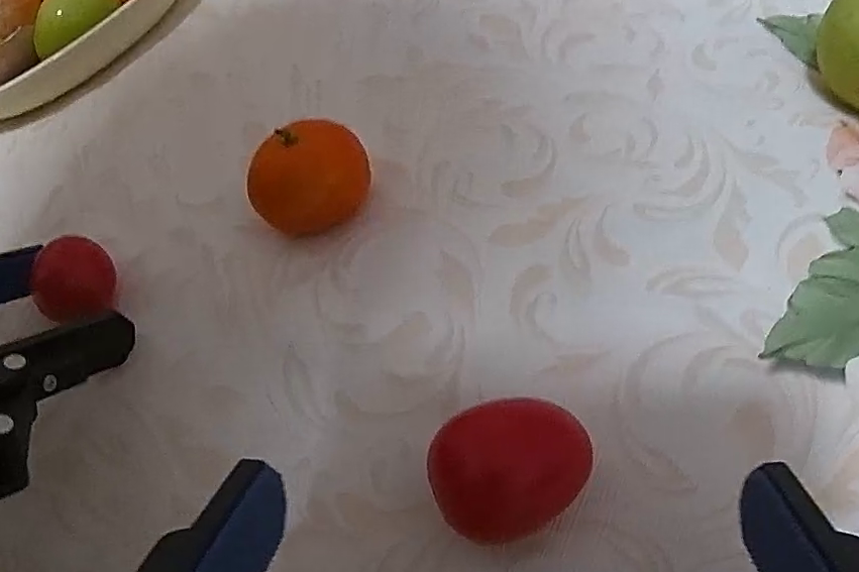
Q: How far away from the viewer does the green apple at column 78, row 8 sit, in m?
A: 0.241 m
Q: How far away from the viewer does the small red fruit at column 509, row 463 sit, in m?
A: 0.117 m
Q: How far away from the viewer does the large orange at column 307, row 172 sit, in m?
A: 0.169 m
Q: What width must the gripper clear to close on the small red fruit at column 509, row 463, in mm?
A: 34 mm
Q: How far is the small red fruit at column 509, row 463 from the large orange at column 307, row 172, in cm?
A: 10.4 cm
